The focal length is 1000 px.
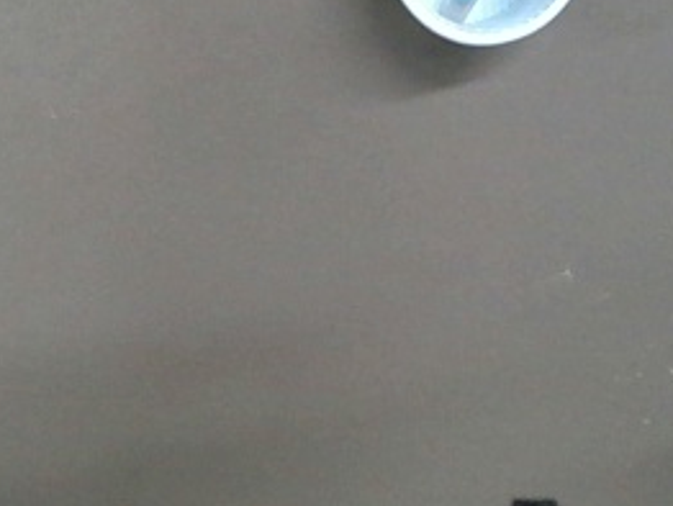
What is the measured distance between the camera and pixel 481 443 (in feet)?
2.00

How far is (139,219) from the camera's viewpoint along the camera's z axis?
574mm

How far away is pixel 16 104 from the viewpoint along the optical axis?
0.56 m

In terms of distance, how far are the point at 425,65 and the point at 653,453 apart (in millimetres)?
268

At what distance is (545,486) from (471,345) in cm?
10.0

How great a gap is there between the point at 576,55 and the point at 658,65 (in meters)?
0.05

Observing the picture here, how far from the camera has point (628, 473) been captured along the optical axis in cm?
61.5

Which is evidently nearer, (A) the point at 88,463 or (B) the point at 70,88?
(B) the point at 70,88

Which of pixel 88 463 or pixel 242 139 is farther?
pixel 88 463

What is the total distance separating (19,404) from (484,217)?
11.80 inches

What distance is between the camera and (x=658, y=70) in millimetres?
560

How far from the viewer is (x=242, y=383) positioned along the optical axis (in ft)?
1.96

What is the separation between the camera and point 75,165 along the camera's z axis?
22.26 inches

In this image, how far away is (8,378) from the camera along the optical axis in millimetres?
595

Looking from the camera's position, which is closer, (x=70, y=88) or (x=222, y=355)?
(x=70, y=88)

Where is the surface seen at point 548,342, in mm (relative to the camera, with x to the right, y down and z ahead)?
(122, 51, 595)

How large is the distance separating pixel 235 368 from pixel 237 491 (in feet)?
0.26

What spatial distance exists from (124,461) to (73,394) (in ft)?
0.17

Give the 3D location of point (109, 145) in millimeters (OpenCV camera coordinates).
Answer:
(-131, -62, 563)

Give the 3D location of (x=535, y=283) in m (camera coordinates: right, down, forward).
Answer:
(0.114, 0.017, 0.587)

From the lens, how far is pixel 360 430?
60.6cm
